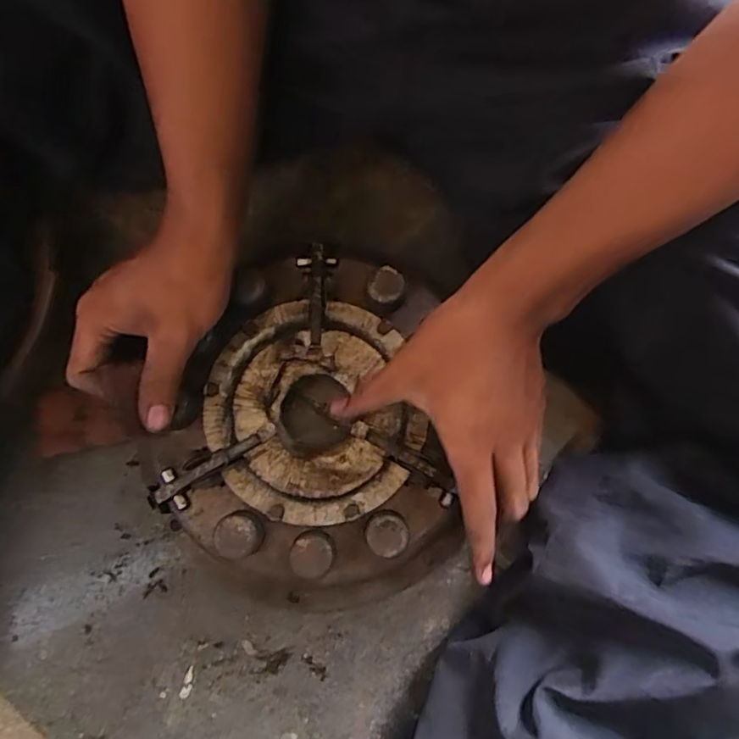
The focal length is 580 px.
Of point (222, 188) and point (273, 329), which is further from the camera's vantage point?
point (273, 329)

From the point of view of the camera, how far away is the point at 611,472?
0.366 metres

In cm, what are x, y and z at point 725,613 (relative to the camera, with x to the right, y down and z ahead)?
(18.5, 12.7, 30.1)

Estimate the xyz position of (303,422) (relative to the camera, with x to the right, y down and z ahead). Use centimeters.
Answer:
(-5.0, 4.0, 43.8)

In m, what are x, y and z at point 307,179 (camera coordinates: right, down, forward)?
(-0.051, -0.156, 0.474)

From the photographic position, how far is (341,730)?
15.40 inches

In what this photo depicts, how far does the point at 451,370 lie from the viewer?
339mm

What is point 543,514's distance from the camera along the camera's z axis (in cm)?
37.1

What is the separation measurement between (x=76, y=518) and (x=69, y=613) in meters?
0.066

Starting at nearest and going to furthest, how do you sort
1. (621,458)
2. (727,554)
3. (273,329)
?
(727,554), (621,458), (273,329)

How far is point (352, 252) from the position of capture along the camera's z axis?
1.494ft

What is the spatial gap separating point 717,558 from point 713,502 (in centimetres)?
3.0

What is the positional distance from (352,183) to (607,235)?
0.768 ft

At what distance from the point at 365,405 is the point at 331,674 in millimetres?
190

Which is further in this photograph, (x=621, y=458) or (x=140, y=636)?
(x=140, y=636)

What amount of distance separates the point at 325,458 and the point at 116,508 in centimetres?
16.0

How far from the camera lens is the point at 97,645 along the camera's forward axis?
0.406 metres

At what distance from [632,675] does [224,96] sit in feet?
1.277

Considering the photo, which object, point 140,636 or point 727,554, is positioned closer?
point 727,554

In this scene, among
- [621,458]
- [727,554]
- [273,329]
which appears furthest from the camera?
[273,329]

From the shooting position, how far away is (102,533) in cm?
42.0

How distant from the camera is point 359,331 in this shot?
0.409 metres

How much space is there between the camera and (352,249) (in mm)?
456
